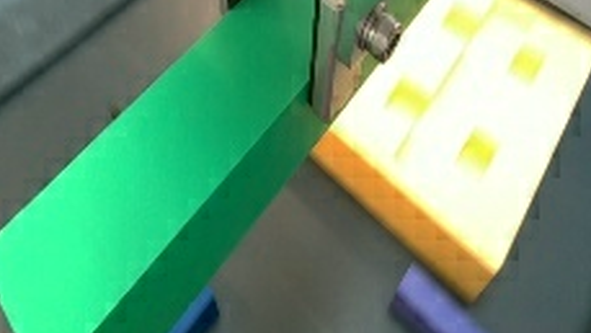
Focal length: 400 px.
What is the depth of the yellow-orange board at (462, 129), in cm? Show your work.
Actual span ≈ 24.0 cm
Edges: (392, 228), (547, 12)
Span in the image = √((547 - 392)² + (228 - 12)²) = 266 px
Distance = focal length · actual span / span in the image = 400 · 24.0 / 266 = 36.1 cm
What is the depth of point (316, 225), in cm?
37.1
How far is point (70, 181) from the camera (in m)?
0.13
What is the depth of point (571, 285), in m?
0.34
